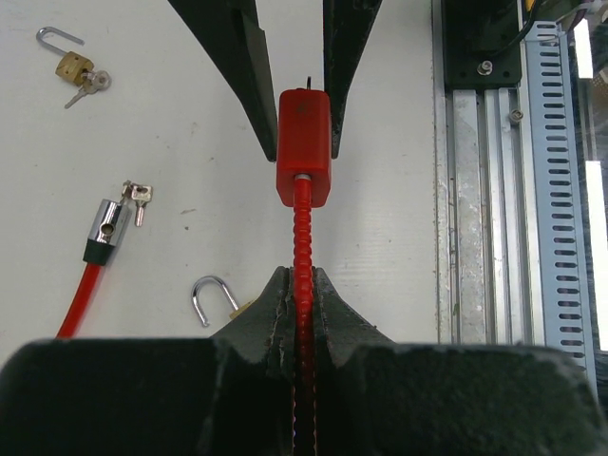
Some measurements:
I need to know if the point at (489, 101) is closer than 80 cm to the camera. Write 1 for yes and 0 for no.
1
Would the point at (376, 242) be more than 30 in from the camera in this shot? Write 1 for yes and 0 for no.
0
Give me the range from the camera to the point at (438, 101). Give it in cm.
Its depth is about 36.0 cm.
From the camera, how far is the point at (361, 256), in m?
Approximately 0.338 m.
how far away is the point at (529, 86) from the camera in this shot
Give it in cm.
Depth: 35.5 cm.
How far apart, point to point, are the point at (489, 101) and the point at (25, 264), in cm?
48.1 cm or so.
